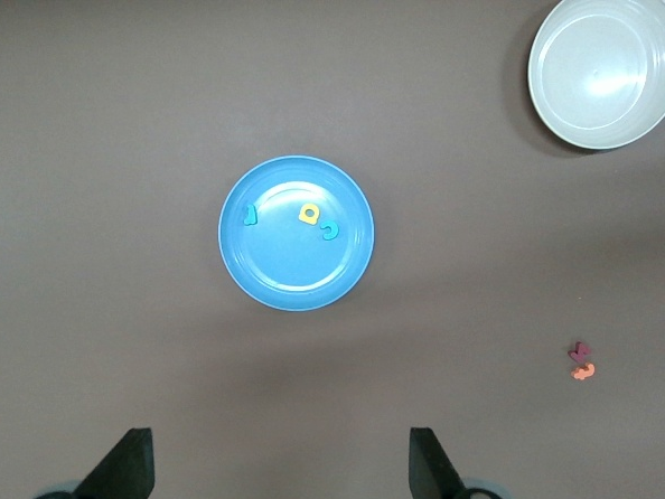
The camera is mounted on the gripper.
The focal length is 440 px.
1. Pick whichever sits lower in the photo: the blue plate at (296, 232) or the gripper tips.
The gripper tips.
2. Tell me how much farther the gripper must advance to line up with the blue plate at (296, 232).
About 16.4 inches.
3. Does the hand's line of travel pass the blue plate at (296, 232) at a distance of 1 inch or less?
No.
